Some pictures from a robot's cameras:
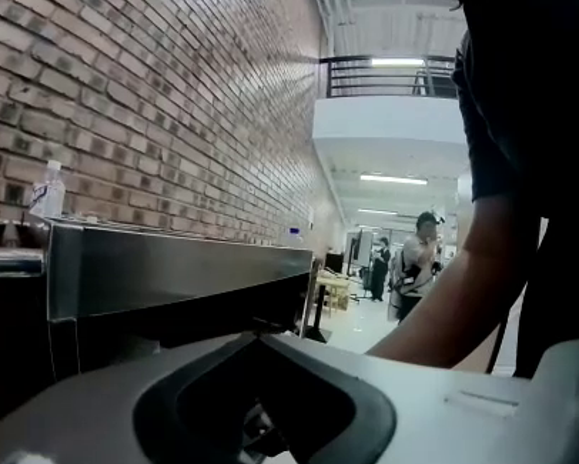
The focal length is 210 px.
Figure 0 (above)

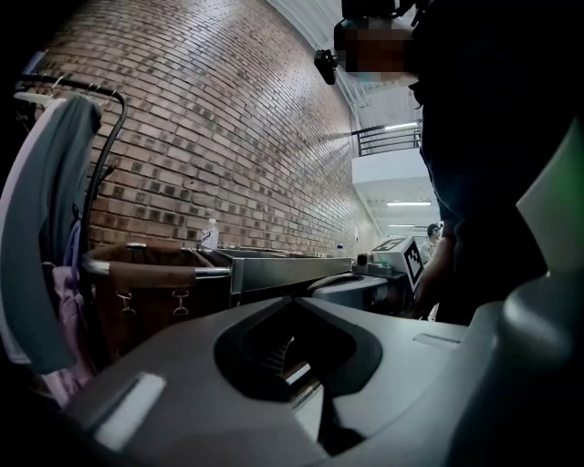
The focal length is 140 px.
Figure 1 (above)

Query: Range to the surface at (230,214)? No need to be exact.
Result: 0.8 meters.
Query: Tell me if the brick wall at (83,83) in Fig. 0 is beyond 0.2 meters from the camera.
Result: Yep.
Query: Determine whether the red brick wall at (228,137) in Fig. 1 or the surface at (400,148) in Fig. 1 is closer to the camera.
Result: The red brick wall at (228,137) in Fig. 1.
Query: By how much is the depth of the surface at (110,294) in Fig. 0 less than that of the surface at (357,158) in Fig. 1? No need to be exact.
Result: 2.5 meters.
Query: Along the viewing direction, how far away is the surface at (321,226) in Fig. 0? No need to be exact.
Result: 4.0 meters.
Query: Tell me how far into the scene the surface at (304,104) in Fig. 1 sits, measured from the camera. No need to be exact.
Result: 1.3 meters.
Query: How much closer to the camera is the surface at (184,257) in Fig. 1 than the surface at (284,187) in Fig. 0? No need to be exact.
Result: 1.5 meters.
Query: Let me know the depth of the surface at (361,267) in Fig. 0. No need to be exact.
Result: 4.9 meters.
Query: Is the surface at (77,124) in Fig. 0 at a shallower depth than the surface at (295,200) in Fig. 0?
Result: Yep.
